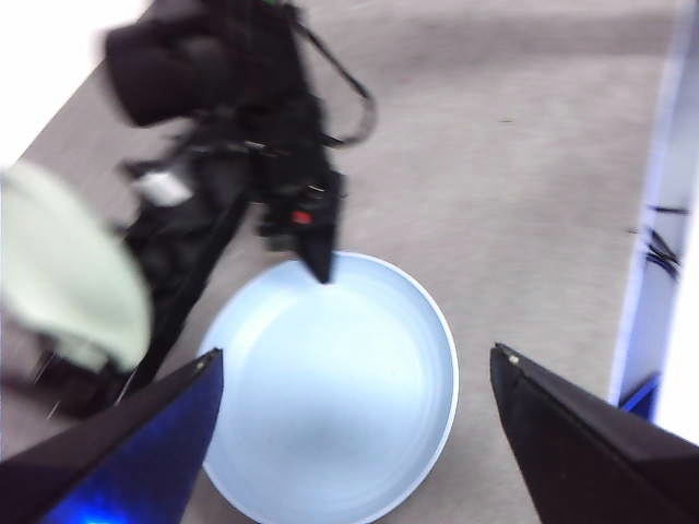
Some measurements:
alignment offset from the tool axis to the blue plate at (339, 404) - left 14 mm, down 156 mm
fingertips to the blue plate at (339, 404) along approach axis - 193 mm
